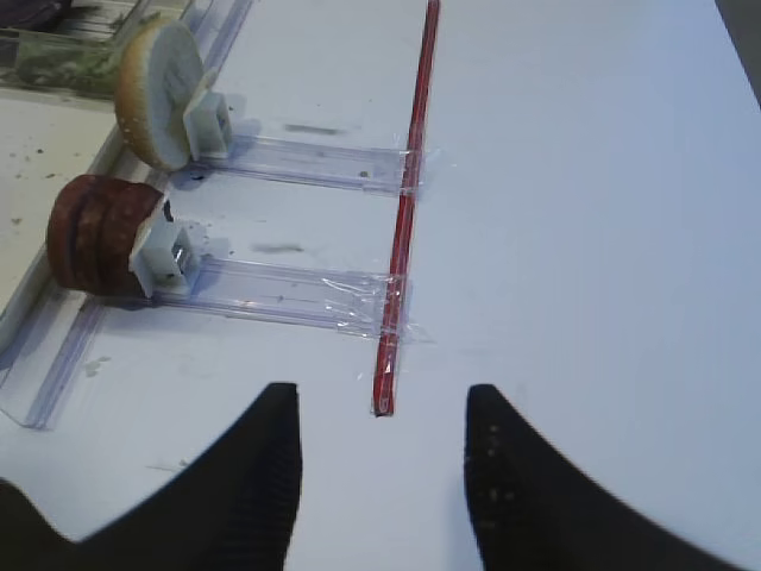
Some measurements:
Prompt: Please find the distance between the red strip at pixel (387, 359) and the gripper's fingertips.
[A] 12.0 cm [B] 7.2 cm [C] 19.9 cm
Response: [C] 19.9 cm

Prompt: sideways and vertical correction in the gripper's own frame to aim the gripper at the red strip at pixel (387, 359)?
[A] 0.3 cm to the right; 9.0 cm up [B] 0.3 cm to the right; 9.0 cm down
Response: [B] 0.3 cm to the right; 9.0 cm down

